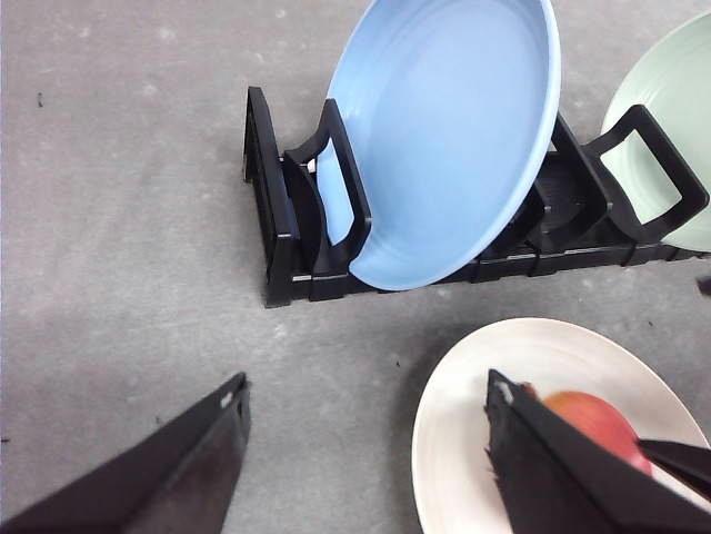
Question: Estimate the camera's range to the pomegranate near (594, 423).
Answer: Somewhere near 28.6cm.

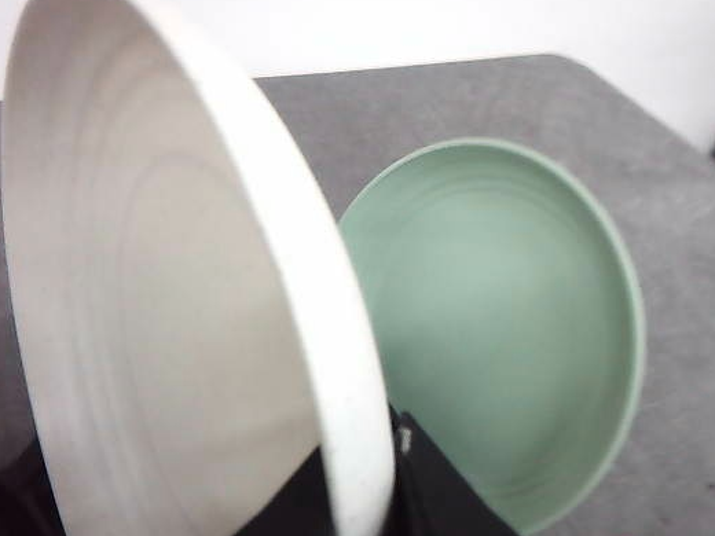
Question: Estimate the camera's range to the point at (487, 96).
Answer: Somewhere near 75.2cm.

